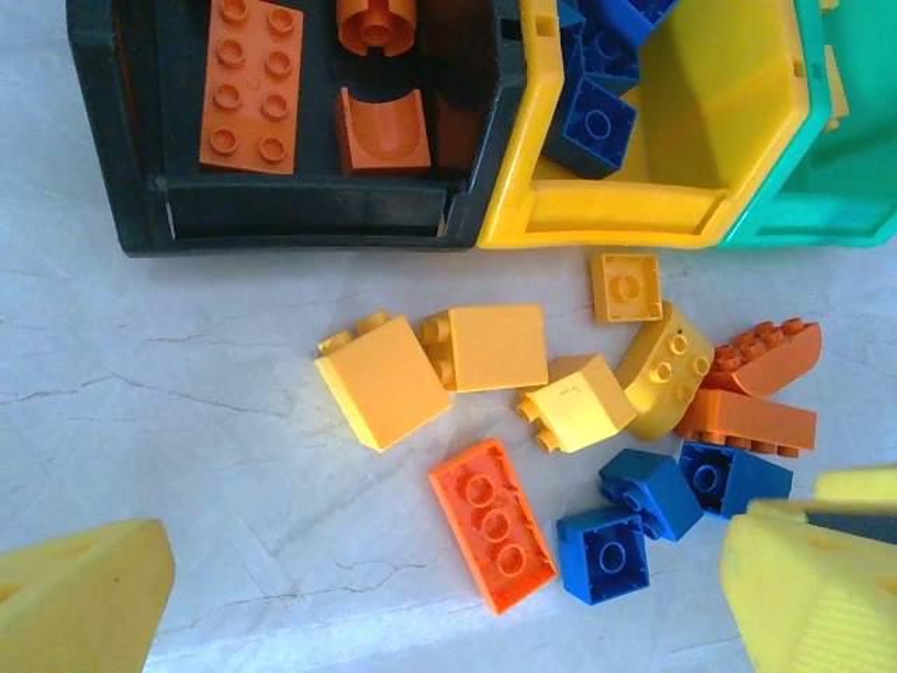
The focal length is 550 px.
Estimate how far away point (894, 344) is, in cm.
33.9
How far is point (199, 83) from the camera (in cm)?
20.4
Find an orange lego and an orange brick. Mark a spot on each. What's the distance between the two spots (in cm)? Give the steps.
Orange lego: at (478, 490), depth ≈ 22.5 cm
Orange brick: at (721, 417), depth ≈ 24.4 cm
Offset in the image plane ≈ 11.3 cm
Depth offset = 24.4 − 22.5 = 1.9 cm
Total distance = √(offset in the image plane² + depth offset²) = √(11.3² + 1.9²) = 11.5 cm
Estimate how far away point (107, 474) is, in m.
0.19
